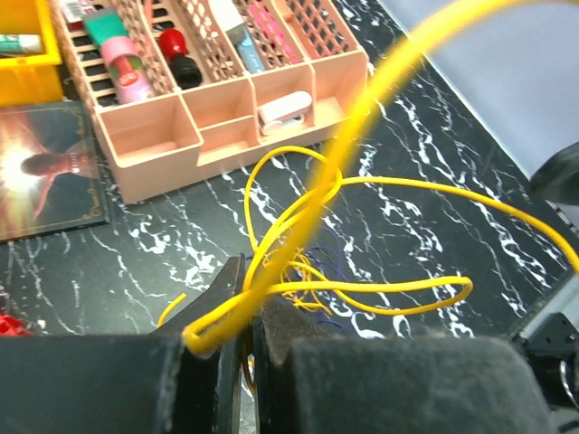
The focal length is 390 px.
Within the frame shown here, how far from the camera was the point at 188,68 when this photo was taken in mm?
463

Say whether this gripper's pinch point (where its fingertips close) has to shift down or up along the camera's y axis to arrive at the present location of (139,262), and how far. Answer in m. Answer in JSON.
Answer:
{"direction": "down", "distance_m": 0.029}

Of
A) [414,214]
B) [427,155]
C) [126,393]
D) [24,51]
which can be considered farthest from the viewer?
[427,155]

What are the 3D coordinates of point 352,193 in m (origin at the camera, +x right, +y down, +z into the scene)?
(0.080, -0.030, 0.519)

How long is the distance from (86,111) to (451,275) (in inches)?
19.27

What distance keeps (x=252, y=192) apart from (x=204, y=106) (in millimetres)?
115

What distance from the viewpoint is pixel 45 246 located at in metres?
0.375

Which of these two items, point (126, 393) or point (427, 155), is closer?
point (126, 393)

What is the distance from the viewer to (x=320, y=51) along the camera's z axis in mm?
567

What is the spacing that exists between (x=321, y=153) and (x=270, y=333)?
0.464 m

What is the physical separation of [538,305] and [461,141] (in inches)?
9.94

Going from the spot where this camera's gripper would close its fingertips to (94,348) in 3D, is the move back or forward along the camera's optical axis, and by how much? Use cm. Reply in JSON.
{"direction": "back", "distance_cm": 11.7}

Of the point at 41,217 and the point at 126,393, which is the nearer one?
the point at 126,393

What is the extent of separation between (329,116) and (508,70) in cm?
29.7

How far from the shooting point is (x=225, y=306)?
0.307 ft

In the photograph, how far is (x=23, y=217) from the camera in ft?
1.210

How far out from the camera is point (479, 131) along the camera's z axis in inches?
25.14

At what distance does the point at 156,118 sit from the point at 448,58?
515 millimetres

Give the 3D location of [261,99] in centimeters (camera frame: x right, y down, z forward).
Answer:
(-3.4, -13.7, 45.7)

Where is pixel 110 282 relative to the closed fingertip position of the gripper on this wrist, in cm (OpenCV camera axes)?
(-16.6, 4.8, 23.5)

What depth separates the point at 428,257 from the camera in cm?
52.1

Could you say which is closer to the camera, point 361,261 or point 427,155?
point 361,261

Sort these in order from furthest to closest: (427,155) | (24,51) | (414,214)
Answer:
(427,155) → (414,214) → (24,51)

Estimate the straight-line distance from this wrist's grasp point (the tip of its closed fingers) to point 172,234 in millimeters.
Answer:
296

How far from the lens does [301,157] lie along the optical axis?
51.4 centimetres

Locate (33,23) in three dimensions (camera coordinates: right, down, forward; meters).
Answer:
(-0.301, -0.229, 0.431)

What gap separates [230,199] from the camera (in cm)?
46.0
